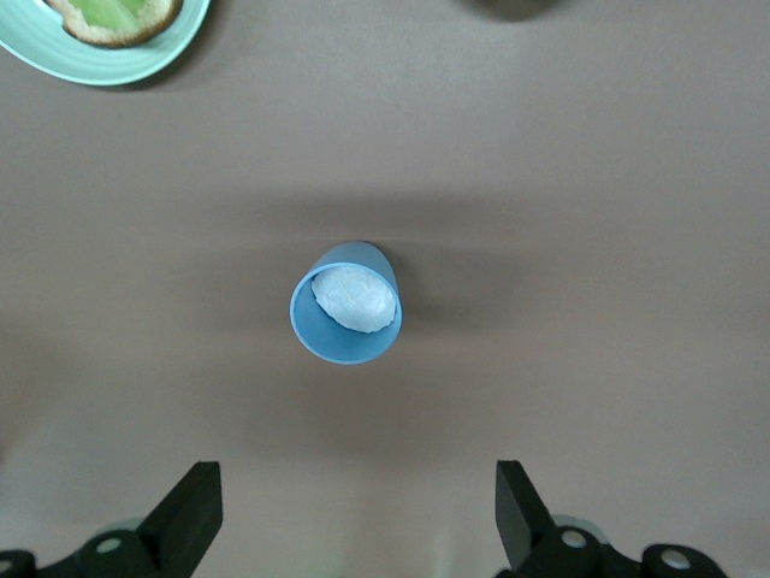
> which direction should the robot hand go, and how much, to face the plate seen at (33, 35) straight on
a: right by 25.5cm, up by 23.8cm b: left by 25.5cm, up by 23.8cm c: left by 25.5cm, down by 23.8cm d: right by 25.5cm, down by 23.8cm
b: left by 25.5cm, up by 23.8cm
> Left/right offset of the greyer blue cup with respect to the end effector?
a: left by 3.4cm b: right by 3.4cm
a: left by 3.4cm
> After going 10cm forward, am I still short of the plate?
a: No b: Yes
b: Yes
> how far is the greyer blue cup in front of gripper along the direction its pointing
a: 9.7cm b: 20.0cm c: 41.0cm d: 4.7cm
b: 20.0cm
